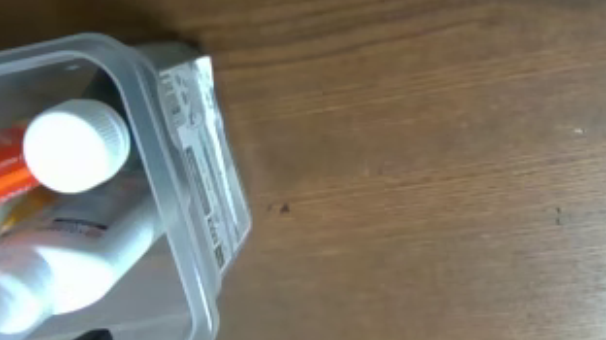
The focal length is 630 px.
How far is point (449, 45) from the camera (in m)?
0.307
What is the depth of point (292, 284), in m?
0.346
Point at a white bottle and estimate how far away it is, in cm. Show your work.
Pixel: (67, 255)
Opposite edges: (0, 242), (49, 314)
Size in the image = √((49 − 0)² + (314 − 242)²) = 87 px
Real size ≈ 3.4 cm
Distance from the camera = focal length × real size / size in the image = 630 × 3.4 / 87 = 24.6 cm
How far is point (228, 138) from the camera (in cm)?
32.9
